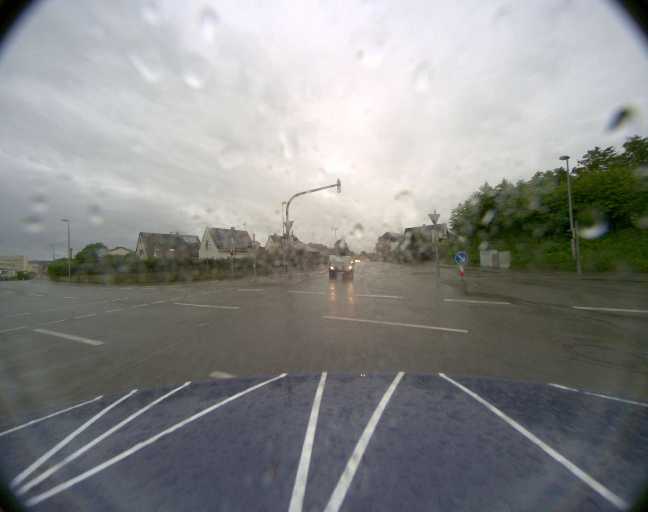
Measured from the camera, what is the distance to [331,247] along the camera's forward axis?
71602 millimetres

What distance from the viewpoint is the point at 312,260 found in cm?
3042

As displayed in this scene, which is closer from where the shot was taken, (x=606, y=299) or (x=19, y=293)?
(x=606, y=299)

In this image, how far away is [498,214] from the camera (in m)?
24.6

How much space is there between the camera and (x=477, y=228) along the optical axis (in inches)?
1062

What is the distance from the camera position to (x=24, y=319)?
756 cm

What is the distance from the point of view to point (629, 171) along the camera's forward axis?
16.5 metres

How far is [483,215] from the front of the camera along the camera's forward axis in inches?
1032

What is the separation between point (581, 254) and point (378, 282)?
49.9ft

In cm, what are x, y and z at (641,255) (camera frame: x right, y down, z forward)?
(1943, -19, 1396)

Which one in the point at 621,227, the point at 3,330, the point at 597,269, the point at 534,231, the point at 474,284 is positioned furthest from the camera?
the point at 534,231

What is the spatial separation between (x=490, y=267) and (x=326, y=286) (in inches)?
716

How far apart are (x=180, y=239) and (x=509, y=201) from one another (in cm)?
6671

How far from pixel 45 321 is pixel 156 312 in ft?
10.2

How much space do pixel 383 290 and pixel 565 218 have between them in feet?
59.5

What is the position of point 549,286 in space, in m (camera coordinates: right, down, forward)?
(10.39, 1.28, 10.53)

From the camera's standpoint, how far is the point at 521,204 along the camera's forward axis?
75.2ft

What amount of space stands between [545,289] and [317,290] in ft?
32.0

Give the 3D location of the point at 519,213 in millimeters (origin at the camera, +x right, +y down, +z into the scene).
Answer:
(18217, -4246, 21364)

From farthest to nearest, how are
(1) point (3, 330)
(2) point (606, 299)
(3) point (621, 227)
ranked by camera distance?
(3) point (621, 227) → (2) point (606, 299) → (1) point (3, 330)

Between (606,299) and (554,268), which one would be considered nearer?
(606,299)

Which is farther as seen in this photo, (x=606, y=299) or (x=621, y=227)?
(x=621, y=227)

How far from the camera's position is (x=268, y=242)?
73.7m
